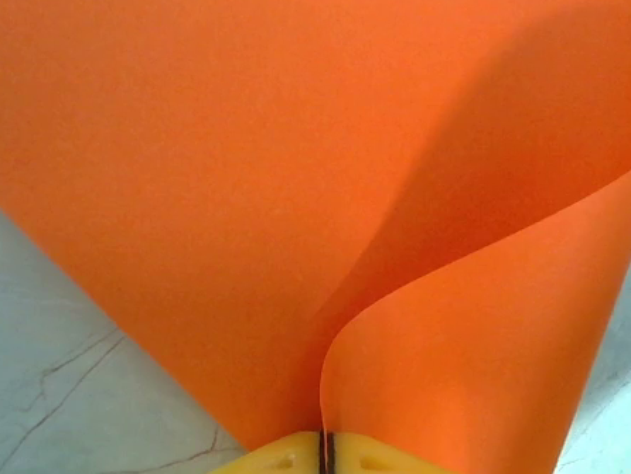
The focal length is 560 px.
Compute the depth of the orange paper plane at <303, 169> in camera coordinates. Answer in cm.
Somewhere near 8.0 centimeters.

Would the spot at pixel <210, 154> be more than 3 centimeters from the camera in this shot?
yes

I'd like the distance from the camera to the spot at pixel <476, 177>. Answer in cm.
Estimated at 9.6 centimeters.

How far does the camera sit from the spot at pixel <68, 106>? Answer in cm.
6.3 centimeters or so.

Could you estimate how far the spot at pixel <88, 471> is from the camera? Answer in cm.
It's about 7.4 centimeters away.

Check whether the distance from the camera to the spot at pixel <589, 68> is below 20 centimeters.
yes

